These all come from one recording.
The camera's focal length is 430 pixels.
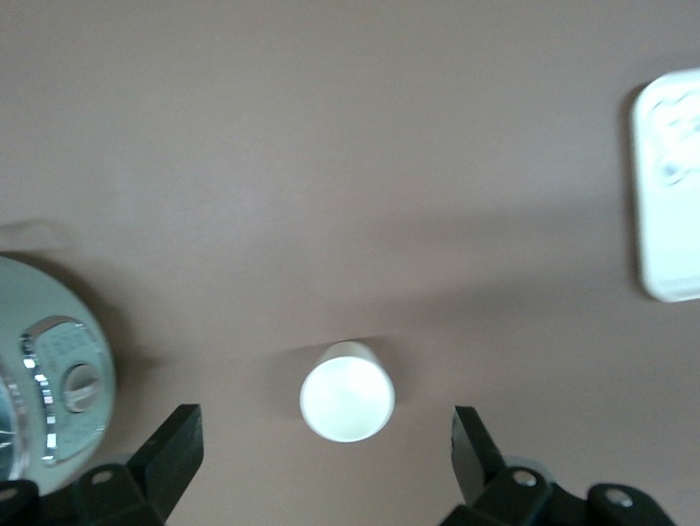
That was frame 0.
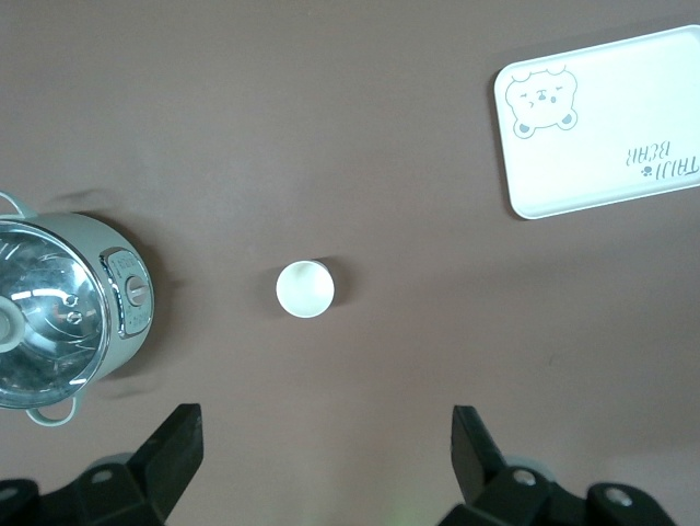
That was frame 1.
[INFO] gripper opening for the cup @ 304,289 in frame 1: 0.078 m
